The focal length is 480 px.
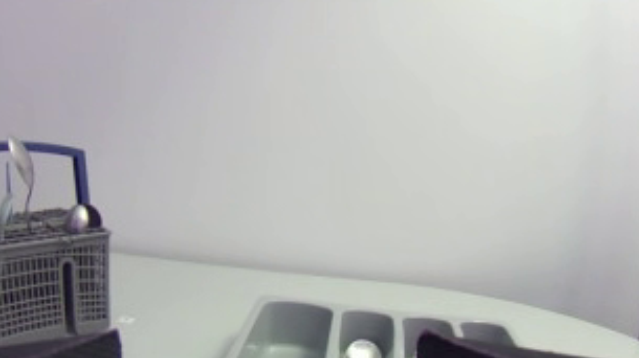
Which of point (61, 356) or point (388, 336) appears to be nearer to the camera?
point (61, 356)

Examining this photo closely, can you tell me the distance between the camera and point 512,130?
2.569ft

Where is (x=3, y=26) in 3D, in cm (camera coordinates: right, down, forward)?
(-60.4, -31.6, 74.8)

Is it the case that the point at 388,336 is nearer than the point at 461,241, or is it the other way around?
the point at 388,336

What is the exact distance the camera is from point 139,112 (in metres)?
0.776

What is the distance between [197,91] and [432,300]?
1.676 ft

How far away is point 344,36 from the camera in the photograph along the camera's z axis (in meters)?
0.761

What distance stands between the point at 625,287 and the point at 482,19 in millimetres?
594

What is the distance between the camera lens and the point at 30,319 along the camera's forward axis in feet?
1.365

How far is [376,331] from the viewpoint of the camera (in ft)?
1.627

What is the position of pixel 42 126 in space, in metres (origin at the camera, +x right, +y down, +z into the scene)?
(-0.509, -0.107, 0.777)

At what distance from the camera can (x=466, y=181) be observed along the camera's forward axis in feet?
2.607

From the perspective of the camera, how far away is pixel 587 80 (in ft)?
2.530

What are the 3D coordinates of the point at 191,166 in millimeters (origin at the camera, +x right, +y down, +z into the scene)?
(-216, -23, 789)

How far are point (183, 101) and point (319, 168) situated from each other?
25.5cm

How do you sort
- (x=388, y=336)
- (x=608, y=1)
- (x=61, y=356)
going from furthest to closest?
(x=608, y=1) → (x=388, y=336) → (x=61, y=356)

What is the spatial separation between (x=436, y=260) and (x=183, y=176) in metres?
0.463

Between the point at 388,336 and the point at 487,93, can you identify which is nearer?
the point at 388,336

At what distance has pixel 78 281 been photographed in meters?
0.462

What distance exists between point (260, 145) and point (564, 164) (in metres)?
0.545

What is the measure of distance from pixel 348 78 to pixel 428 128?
156mm

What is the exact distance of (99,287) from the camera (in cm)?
48.5

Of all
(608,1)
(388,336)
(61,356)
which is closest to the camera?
(61,356)
